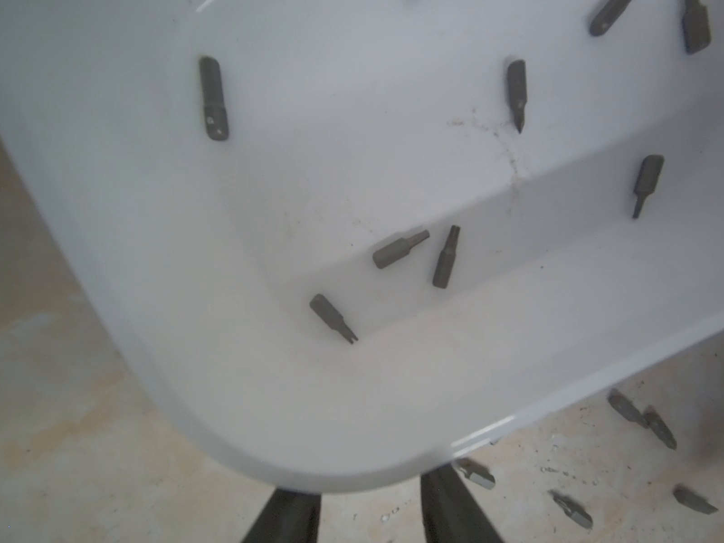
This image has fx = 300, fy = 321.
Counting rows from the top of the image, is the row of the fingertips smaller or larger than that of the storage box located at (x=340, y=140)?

larger

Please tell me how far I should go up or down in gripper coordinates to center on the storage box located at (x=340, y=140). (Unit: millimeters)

up: 80 mm

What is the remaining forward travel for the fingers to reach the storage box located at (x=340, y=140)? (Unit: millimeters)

about 67 mm

